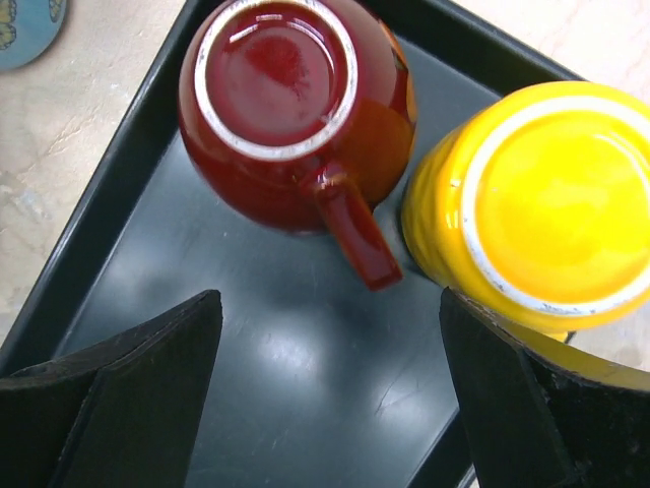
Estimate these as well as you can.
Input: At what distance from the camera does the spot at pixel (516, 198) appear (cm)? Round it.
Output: I'd estimate 13 cm.
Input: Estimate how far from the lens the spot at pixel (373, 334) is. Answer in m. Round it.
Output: 0.22 m.
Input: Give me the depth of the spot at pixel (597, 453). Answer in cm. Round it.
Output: About 6 cm from the camera.
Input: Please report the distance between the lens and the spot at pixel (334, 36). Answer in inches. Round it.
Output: Its depth is about 5 in.
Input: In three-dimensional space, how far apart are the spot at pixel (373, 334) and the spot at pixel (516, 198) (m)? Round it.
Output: Somewhere around 0.12 m.
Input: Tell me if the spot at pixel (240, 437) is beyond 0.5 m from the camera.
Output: Nope.
